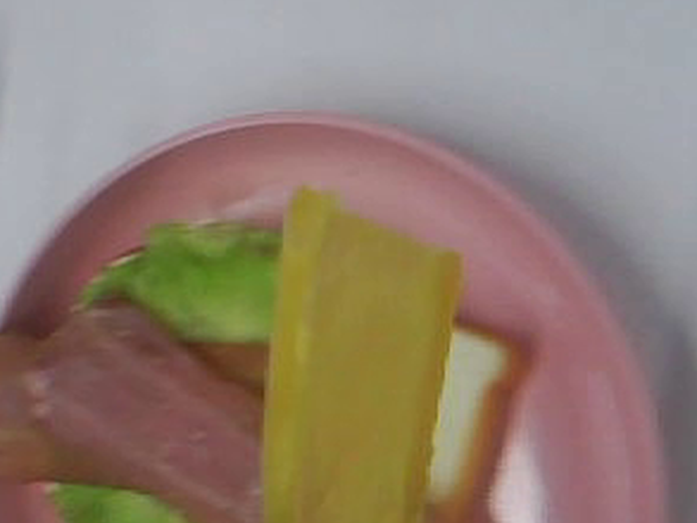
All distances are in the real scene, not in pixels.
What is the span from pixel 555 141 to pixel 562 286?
5.0cm

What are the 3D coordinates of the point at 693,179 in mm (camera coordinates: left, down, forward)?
(-89, -21, 323)

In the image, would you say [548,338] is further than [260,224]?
No

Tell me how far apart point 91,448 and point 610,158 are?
16.5 cm

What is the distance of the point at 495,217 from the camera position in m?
0.32

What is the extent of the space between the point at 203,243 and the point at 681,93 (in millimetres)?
134

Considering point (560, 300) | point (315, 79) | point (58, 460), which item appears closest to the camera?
point (560, 300)

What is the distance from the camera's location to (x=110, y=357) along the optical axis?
338mm

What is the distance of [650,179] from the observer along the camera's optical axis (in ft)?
1.07

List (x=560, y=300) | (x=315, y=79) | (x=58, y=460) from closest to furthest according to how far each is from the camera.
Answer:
(x=560, y=300)
(x=58, y=460)
(x=315, y=79)

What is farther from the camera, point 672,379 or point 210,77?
point 210,77

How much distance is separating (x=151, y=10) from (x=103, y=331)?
112 millimetres

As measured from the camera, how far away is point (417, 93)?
1.159 ft

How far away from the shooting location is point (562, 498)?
0.31m

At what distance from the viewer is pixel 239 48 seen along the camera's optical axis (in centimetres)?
37.6

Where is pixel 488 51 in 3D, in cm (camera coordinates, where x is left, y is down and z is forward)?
(-3.9, -6.0, 34.7)

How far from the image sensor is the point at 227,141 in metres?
0.34

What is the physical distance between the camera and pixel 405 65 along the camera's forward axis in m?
0.36

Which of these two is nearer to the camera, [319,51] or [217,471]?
[217,471]

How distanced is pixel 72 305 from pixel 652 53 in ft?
0.59

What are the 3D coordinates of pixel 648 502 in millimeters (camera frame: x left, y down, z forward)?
(-71, 58, 288)

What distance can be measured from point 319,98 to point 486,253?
7.6cm

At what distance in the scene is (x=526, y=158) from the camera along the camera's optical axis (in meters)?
0.34
